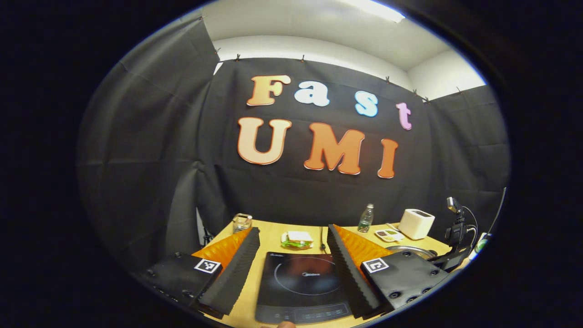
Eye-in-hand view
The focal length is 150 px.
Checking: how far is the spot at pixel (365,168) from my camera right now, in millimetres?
Roughly 848 millimeters.
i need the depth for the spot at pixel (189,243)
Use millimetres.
Maybe 611 millimeters.
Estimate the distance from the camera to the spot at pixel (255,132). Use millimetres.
That's 856 millimeters.
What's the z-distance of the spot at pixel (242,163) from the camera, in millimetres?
It's 856 millimeters away.
